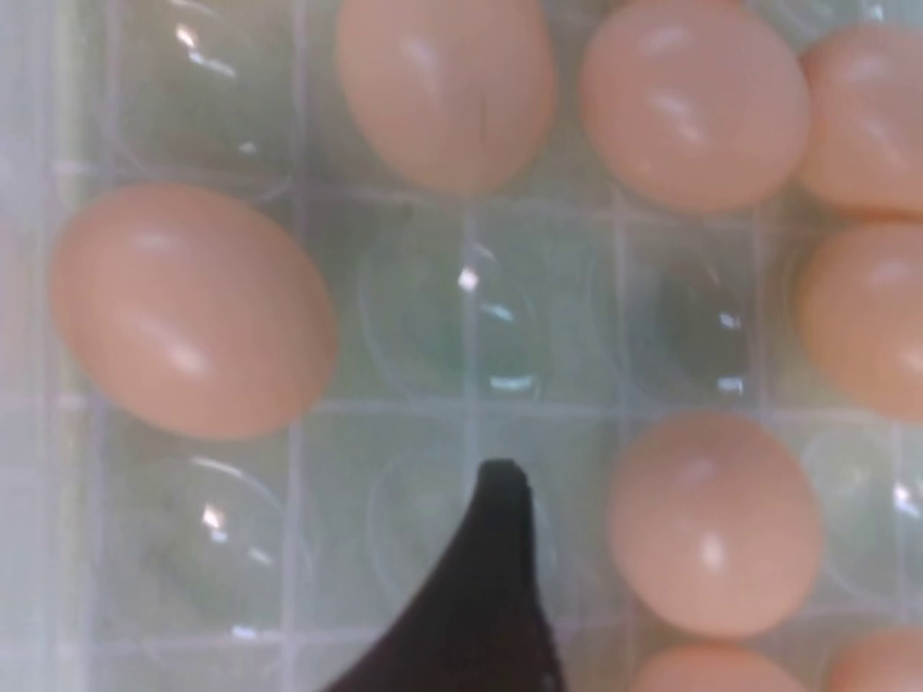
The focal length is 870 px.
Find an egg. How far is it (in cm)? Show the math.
Pixel: (193, 310)
Opposite edges: (133, 411), (253, 211)
Span in pixels = sqrt((253 - 133)**2 + (411 - 211)**2) = 233 px
True span ~ 4.5 cm
Depth = focal length * true span / span in pixels = 870 * 4.5 / 233 = 16.8 cm
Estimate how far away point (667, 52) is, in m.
0.195
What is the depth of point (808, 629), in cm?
22.5
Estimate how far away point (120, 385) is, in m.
0.160
